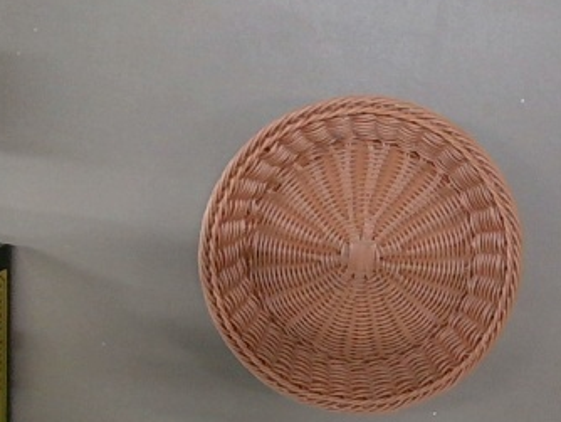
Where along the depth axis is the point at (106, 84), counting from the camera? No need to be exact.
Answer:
Estimated at 64 cm.
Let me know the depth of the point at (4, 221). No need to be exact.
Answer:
About 67 cm.
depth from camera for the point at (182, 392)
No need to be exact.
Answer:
68 cm from the camera.
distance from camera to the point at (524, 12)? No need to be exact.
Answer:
Approximately 58 cm.
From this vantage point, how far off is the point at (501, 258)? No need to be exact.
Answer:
Somewhere near 57 cm.
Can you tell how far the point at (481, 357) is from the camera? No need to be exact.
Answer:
Around 58 cm.
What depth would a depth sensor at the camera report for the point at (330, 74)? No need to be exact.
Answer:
Roughly 61 cm from the viewpoint.
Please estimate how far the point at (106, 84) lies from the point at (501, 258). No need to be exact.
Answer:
About 40 cm apart.
